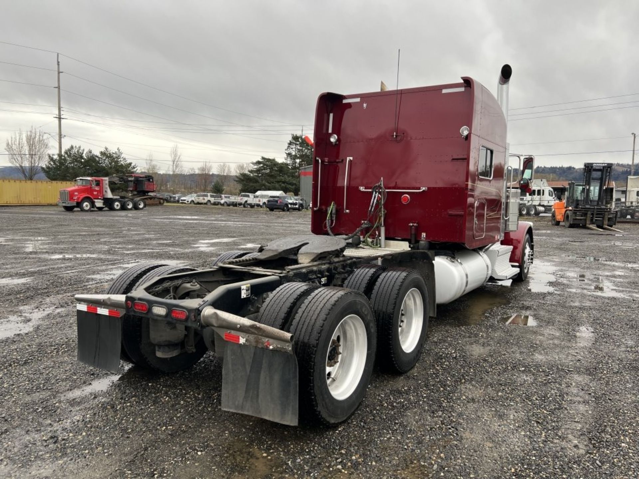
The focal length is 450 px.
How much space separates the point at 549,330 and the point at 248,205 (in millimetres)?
51762

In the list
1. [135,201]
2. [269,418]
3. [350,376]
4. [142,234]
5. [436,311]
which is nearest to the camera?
[269,418]

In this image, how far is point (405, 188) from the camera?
20.1ft

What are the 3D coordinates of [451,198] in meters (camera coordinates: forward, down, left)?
(5.81, -0.53, -1.71)

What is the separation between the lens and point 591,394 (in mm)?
3871

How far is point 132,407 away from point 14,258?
1002 centimetres

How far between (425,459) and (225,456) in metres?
1.28

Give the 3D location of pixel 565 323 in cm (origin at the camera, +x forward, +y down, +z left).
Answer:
(616, 115, -338)

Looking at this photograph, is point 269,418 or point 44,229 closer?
point 269,418

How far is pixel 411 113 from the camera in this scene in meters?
6.05

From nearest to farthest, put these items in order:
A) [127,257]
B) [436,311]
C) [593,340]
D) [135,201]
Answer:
[593,340] → [436,311] → [127,257] → [135,201]

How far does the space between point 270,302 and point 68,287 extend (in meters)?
6.14

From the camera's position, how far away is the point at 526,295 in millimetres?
7949

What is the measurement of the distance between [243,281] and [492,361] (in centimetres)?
274

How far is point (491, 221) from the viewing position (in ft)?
22.7

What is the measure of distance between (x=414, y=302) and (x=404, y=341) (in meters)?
0.44

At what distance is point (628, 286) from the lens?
877cm

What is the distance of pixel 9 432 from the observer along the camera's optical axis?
10.3 ft

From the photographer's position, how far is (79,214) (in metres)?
32.8

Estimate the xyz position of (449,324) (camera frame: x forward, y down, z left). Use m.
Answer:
(6.07, 1.15, -1.76)

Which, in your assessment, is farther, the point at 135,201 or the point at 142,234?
the point at 135,201

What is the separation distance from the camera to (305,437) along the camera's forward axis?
3102 mm
